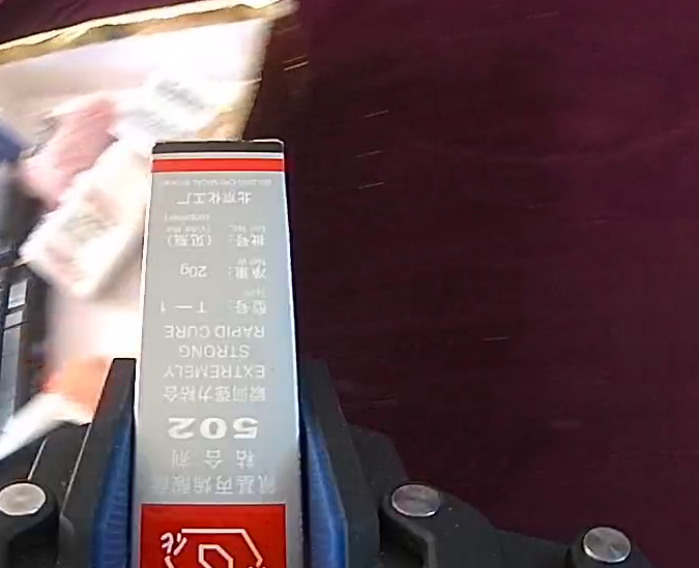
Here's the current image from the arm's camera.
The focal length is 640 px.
Operator: How much distance separates the camera from the maroon cloth at <557, 60>? Report lengths in centimetres. Round it.
Robot: Roughly 22 centimetres
Operator: I want to know how far the grey glue box at <217, 360> is from the camera. Report lengths in centimetres. Round it.
Robot: Roughly 10 centimetres
Operator: I'm trying to tell which is farther from the camera, the spot at <530, 106> or the spot at <623, 484>.
Robot: The spot at <530, 106>
Operator: Is the spot at <103, 167> or is the spot at <587, 246> the farther one from the camera?
Robot: The spot at <103, 167>
